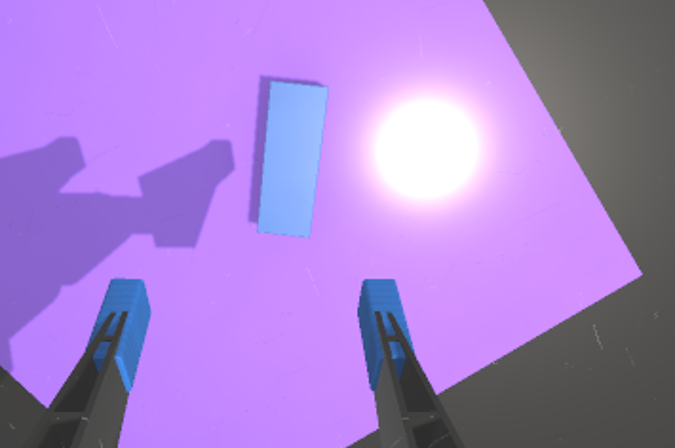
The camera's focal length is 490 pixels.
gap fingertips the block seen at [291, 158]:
163 mm
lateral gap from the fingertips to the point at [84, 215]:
125 mm left
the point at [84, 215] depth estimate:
334 mm
